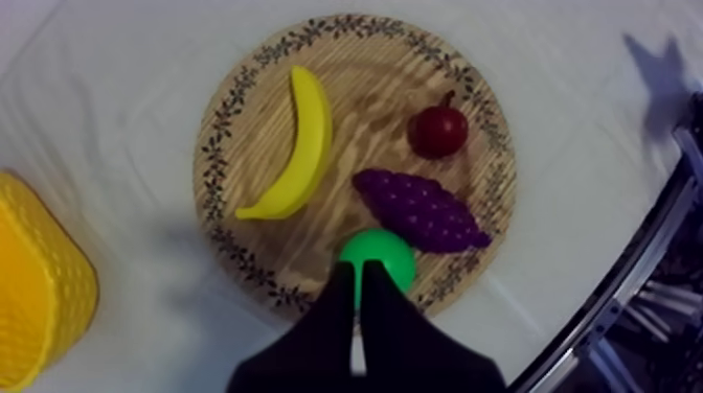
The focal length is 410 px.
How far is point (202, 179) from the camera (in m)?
0.393
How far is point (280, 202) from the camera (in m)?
0.375
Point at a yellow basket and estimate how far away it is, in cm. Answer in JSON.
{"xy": [47, 275], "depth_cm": 28.1}
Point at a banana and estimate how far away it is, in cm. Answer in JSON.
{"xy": [284, 198], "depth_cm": 37.4}
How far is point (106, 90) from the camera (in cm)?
40.1
